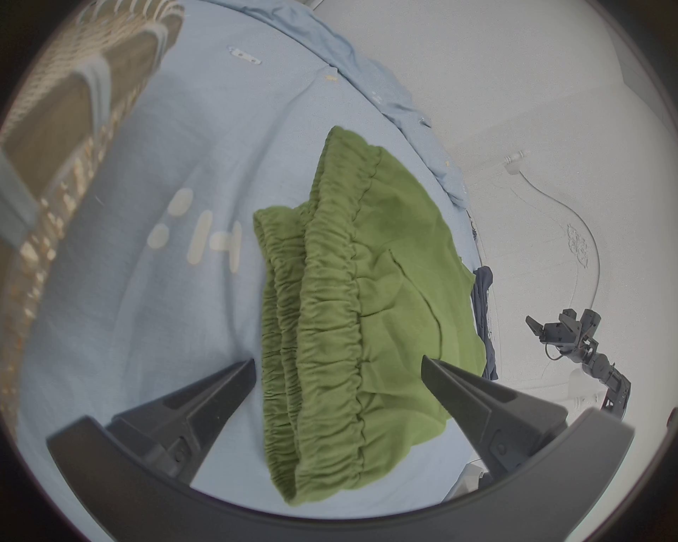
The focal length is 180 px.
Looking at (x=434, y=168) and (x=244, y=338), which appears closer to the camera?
(x=244, y=338)

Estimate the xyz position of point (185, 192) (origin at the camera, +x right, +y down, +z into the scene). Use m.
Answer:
(-0.078, -0.040, 0.072)

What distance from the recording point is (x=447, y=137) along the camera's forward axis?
121.7 centimetres

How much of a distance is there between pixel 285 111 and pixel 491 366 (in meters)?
0.80

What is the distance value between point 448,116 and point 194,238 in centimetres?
183.5

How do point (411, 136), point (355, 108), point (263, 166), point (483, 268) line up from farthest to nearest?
1. point (483, 268)
2. point (411, 136)
3. point (355, 108)
4. point (263, 166)

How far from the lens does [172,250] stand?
64mm

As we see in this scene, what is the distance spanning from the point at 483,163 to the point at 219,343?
5.505 ft

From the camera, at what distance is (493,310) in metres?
0.73

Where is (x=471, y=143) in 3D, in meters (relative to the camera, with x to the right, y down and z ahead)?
(1.121, -1.080, 1.131)

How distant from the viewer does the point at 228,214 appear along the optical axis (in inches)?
3.44

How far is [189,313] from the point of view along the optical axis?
0.212 ft

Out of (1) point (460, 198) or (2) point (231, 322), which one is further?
(1) point (460, 198)

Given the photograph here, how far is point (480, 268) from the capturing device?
0.59 meters

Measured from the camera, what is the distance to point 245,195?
0.10m

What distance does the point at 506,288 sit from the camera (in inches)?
28.06

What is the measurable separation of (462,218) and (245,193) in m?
0.97

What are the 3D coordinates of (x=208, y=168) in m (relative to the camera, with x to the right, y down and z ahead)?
(-0.074, -0.059, 0.082)

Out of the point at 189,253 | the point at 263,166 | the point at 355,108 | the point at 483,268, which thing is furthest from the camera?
the point at 483,268

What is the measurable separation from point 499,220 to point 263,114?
3.995 feet

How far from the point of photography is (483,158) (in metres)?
1.01

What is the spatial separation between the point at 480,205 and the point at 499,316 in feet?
2.24

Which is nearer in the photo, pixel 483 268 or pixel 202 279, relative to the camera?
pixel 202 279
